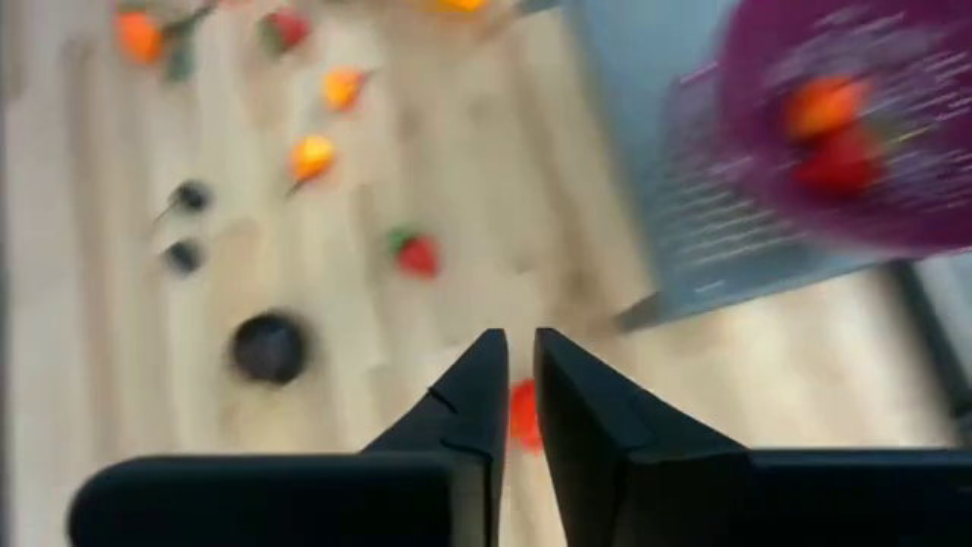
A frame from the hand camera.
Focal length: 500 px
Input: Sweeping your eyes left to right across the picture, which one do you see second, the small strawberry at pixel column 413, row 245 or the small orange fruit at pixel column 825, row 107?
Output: the small orange fruit
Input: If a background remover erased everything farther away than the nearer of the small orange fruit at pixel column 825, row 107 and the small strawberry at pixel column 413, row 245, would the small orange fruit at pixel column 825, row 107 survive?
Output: yes
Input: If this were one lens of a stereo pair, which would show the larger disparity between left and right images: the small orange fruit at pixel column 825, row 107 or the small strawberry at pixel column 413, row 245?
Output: the small orange fruit
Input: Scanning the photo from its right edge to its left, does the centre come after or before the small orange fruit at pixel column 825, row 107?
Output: after
